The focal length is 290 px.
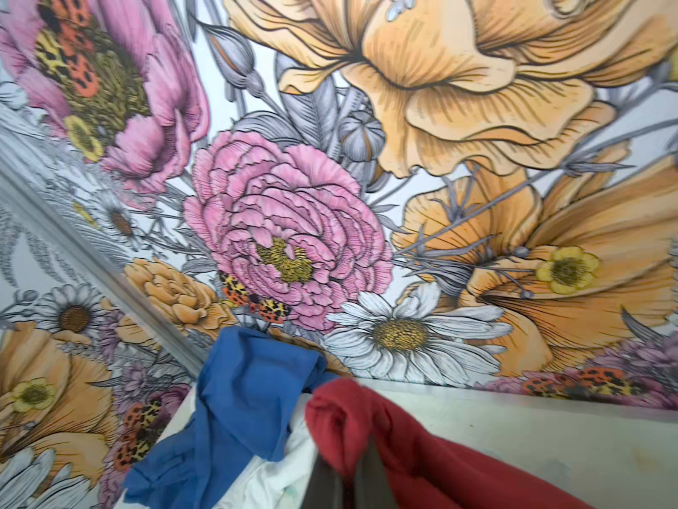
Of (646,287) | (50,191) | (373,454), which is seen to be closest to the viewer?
(373,454)

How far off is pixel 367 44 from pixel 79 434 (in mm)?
852

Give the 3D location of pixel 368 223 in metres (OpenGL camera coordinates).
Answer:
(0.039, 0.036, -0.368)

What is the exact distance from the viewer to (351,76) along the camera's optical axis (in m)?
0.28

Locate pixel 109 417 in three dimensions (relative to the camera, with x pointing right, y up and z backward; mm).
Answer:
(-523, -348, -650)

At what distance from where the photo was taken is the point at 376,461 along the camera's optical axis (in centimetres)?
6.9

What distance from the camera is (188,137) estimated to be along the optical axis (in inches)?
15.06

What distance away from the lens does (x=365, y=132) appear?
0.30m

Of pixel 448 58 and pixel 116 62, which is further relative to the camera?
pixel 116 62

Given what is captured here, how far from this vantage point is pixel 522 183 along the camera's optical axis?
0.28 meters

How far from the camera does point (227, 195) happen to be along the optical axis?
42.2 centimetres

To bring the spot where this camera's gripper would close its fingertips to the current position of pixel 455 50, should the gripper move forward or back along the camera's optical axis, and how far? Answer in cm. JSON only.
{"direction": "forward", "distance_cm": 14.6}

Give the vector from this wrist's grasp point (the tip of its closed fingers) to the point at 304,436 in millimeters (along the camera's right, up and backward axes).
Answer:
(-64, -255, -414)

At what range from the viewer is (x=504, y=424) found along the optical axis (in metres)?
0.43

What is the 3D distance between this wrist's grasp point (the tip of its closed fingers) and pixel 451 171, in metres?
0.27

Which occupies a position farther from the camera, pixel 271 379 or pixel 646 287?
pixel 271 379

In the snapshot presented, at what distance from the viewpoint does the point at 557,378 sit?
0.42 metres

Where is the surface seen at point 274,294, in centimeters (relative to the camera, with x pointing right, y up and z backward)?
(-12.0, -7.2, -53.4)

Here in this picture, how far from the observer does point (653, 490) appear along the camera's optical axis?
0.32 metres

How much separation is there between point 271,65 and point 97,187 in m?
0.41

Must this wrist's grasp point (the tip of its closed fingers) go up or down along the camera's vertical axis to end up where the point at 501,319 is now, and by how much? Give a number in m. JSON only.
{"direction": "down", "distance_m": 0.031}

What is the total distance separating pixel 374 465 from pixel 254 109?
34.5 cm

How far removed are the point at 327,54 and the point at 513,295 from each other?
0.33 metres

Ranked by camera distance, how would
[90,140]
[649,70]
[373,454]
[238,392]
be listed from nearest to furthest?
[373,454], [649,70], [90,140], [238,392]

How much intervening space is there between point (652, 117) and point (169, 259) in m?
0.69

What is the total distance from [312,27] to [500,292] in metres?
0.34
